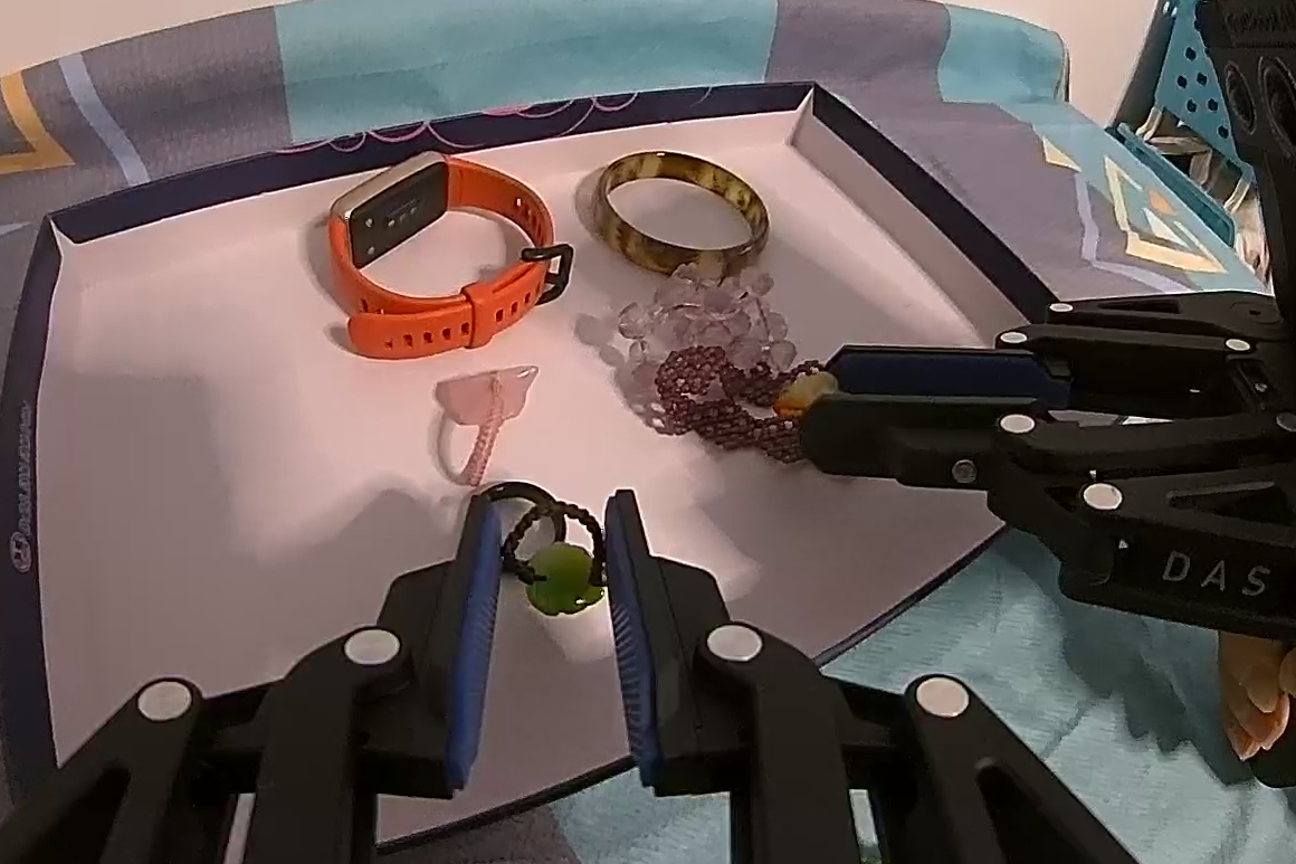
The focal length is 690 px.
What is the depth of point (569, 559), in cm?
13.3
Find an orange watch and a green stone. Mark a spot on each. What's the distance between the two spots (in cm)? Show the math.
Orange watch: pixel (402, 200), depth ≈ 20.2 cm
Green stone: pixel (563, 588), depth ≈ 13.1 cm
Difference across the image ≈ 10.3 cm
Depth difference = 20.2 - 13.1 = 7.1 cm
Total distance = sqrt(difference across the image^2 + depth difference^2) = sqrt(10.3^2 + 7.1^2) = 12.5 cm
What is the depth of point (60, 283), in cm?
17.1
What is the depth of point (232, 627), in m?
0.127
